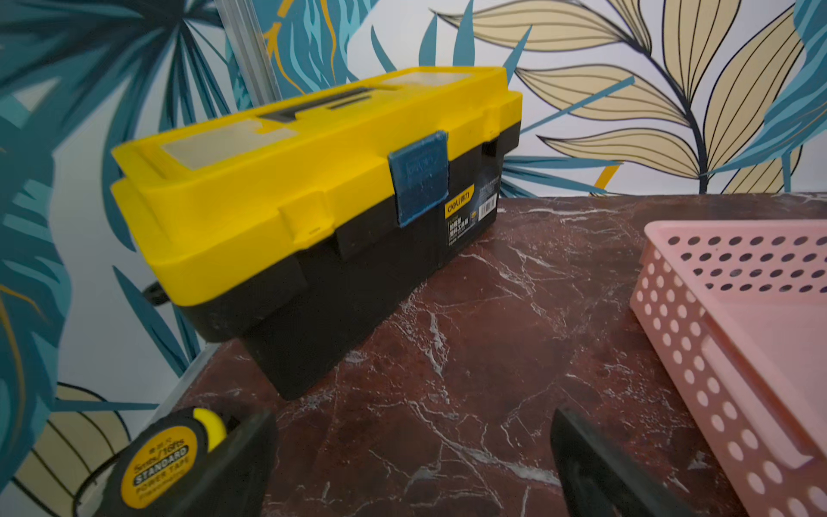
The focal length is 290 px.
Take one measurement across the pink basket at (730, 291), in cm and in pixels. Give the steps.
Actual size ≈ 17.4 cm
Edges: (728, 221), (728, 478)
Size in pixels = 478 − 221 = 257 px
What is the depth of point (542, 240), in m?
0.38
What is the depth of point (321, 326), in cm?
22.6
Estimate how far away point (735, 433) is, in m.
0.17
